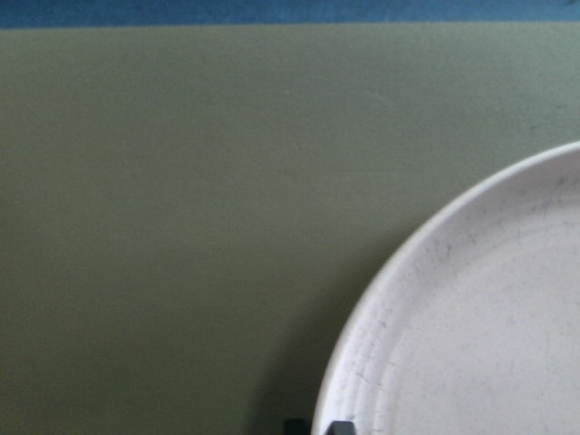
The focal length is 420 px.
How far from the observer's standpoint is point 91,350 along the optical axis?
0.496 feet

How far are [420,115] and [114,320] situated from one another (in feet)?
0.447

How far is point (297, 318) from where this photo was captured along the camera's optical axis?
16.0cm

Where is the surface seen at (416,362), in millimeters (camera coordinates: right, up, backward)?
(49, -55, -163)

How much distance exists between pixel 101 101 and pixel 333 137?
0.271 feet

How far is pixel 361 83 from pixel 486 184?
5.8 cm

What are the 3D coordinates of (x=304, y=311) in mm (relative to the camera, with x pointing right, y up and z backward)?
(5, -35, -160)

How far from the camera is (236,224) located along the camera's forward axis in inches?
6.08

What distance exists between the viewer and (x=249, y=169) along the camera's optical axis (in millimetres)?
154

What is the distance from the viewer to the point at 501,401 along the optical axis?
16.7 cm

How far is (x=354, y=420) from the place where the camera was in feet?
0.513

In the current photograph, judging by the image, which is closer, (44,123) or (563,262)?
(44,123)

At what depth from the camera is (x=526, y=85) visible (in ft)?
0.540

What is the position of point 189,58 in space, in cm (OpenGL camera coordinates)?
(-3.5, 5.7, -14.8)

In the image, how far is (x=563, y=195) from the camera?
158 mm

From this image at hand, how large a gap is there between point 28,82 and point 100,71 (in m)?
0.024

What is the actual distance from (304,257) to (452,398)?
0.080 m

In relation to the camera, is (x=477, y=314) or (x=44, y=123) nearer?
(x=44, y=123)

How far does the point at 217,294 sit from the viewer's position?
0.156 metres

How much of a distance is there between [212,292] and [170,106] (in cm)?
6.8
